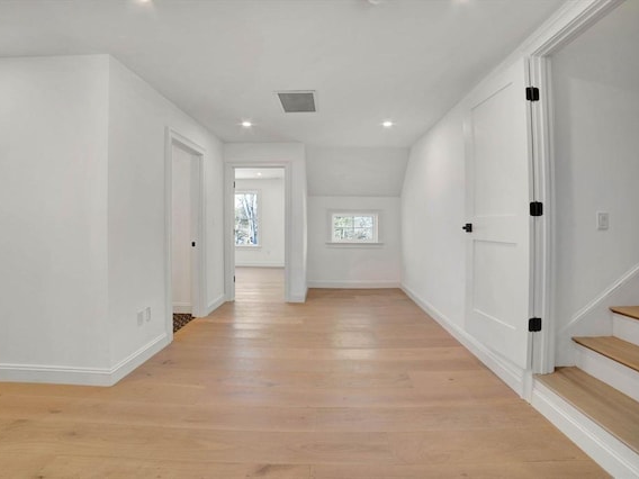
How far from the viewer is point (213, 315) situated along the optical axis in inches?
152

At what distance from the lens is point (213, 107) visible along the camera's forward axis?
3087 millimetres

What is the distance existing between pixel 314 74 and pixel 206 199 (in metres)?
2.16

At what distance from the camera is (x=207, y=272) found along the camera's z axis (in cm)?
386

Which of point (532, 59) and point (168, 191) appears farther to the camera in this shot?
point (168, 191)

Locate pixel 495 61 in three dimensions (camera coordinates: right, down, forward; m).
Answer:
(1.31, -1.32, 2.18)

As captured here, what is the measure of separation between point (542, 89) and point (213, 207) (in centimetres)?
365

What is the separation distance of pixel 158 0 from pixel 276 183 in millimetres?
6564

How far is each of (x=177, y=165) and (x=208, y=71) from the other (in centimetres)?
196

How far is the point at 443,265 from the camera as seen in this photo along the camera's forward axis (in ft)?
11.0

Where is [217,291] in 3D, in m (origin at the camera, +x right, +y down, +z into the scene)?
(-1.43, 0.74, 4.22)

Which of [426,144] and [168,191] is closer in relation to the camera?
[168,191]

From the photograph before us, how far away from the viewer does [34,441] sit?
64.4 inches

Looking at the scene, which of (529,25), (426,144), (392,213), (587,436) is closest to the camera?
(587,436)

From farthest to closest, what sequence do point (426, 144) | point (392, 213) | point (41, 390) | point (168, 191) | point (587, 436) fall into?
1. point (392, 213)
2. point (426, 144)
3. point (168, 191)
4. point (41, 390)
5. point (587, 436)

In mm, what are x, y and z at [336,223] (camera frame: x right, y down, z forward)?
(342, -314, 5744)

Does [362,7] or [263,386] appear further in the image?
[263,386]

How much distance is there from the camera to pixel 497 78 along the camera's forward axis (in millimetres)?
2149

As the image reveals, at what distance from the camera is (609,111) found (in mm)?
1881

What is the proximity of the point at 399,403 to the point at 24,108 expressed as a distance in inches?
132

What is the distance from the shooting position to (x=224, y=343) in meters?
2.95

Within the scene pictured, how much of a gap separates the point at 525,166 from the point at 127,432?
2.87m

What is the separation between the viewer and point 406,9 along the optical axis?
5.46 ft
